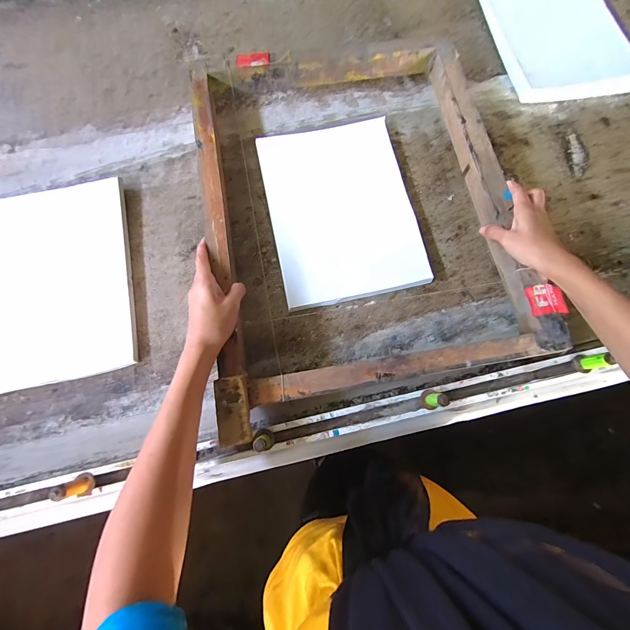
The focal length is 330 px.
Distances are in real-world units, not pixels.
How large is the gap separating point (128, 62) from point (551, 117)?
696 mm

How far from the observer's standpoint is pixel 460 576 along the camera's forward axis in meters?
0.214

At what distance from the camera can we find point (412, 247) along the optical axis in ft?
1.467

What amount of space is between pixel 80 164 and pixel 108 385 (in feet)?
1.102

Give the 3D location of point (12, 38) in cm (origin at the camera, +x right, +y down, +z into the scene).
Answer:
(-51.3, -46.9, 55.6)

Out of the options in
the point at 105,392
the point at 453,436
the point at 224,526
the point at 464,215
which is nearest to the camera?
the point at 105,392

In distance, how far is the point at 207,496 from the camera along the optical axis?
1.103 m

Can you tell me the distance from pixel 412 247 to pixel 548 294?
16.9 centimetres

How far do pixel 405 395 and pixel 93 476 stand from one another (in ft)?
1.133

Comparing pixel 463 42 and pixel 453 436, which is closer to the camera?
pixel 463 42

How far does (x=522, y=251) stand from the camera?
381mm

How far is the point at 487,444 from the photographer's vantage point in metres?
1.357

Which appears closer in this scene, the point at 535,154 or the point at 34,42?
the point at 535,154

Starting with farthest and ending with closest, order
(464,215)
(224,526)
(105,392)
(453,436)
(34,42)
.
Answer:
(453,436) → (224,526) → (34,42) → (464,215) → (105,392)

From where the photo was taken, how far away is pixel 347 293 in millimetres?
440

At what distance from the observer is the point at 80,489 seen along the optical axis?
33.5cm

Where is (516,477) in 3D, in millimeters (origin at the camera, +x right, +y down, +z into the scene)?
(795, 639, 1292)

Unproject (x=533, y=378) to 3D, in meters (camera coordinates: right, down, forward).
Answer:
(0.259, 0.075, 0.390)

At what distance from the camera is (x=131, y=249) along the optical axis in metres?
0.450

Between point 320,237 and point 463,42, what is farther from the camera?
point 463,42

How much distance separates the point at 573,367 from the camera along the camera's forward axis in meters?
0.387

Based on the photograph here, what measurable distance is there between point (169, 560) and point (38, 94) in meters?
0.697

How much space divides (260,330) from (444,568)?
0.295 meters
